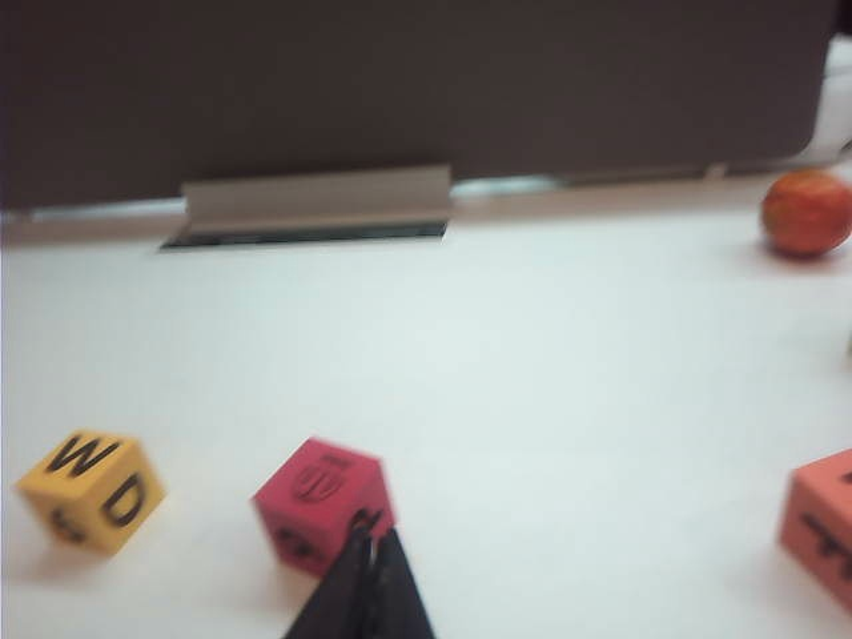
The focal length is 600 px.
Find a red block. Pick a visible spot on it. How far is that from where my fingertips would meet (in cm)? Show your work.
Where the fingertips would meet: pixel (377, 553), depth ≈ 9.6 cm
Red block: pixel (326, 489), depth ≈ 31.4 cm
Ahead = object depth - fingertip depth = 31.4 - 9.6 = 21.8 cm
Right of the fingertips ≈ -4.6 cm
Down from the fingertips ≈ 5.2 cm
Distance = √(ahead² + right² + down²) = √(21.8² + (-4.6)² + 5.2²) = 22.9 cm
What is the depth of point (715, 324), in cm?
48.2
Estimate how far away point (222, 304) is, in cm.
62.2
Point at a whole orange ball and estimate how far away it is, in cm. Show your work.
Location: (806, 216)
Edge pixels: (806, 171), (806, 256)
Apparent size = 256 - 171 = 85 px
Actual size ≈ 7.5 cm
Depth = focal length · actual size / apparent size = 600 · 7.5 / 85 = 52.9 cm
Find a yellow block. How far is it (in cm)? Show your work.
Location: (93, 489)
Edge pixels: (59, 446), (133, 531)
Apparent size = √((133 - 59)² + (531 - 446)²) = 113 px
Actual size ≈ 6.9 cm
Depth = focal length · actual size / apparent size = 600 · 6.9 / 113 = 36.6 cm
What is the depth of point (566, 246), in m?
0.633
